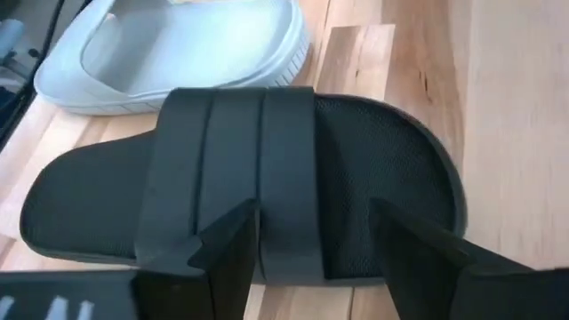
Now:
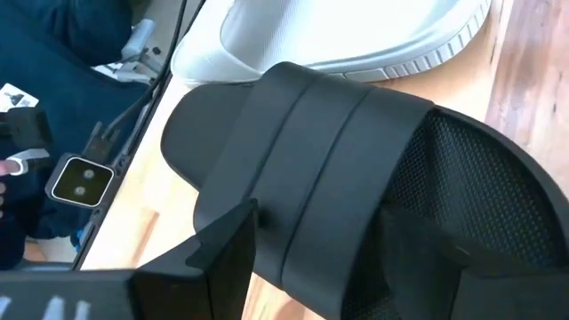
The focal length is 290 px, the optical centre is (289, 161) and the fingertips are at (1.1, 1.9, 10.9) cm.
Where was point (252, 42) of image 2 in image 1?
[120, 68]
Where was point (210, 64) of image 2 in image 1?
[76, 86]
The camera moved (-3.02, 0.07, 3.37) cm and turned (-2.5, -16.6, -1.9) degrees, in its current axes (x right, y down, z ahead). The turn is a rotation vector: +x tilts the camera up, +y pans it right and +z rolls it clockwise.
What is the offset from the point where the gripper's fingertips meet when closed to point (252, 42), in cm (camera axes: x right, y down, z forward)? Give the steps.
Same point in image 1: (120, 68)
Lens distortion: small
With the camera's turn undone = (120, 68) rotated by (2.5, 16.6, 1.9) degrees = (220, 61)
Parallax in x = 220 − 252 = -32 px
Pixels from centre = 220 − 289 = -69 px
Depth = (focal length × move right − pixels from centre × move ahead) / parallax = (290 × (-3.02) − (-69) × 3.37) / (-32) = (-875.8 − (-232.53)) / (-32) = -643.27 / (-32) = 20.1 cm
Right of the camera = (x − centre x) × depth / focal length = (252 − 289) × 20.1 / 290 = -2.6 cm
Down from the camera = (y − centre y) × depth / focal length = (42 − 161) × 20.1 / 290 = -8.2 cm
From the fingertips = (right, down, depth) − fingertips = (-2.6, -8.2, 20.1) − (1.1, 1.9, 10.9) = (-3.7, -10.1, 9.2) cm
Would closing now pinch that exact spot? no
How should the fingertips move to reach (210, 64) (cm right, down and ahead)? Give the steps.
Same point in image 1: (76, 86)
Lens distortion: small, but the parallax is too slight for a reliable depth
Depth ≈ 20.1 cm
Right of the camera = (x − centre x) × depth / focal length = (210 − 289) × 20.1 / 290 = -5.5 cm
Down from the camera = (y − centre y) × depth / focal length = (64 − 161) × 20.1 / 290 = -6.7 cm
From the fingertips = (right, down, depth) − fingertips = (-5.5, -6.7, 20.1) − (1.1, 1.9, 10.9) = (-6.6, -8.6, 9.2) cm
Would closing now pinch that exact spot? no
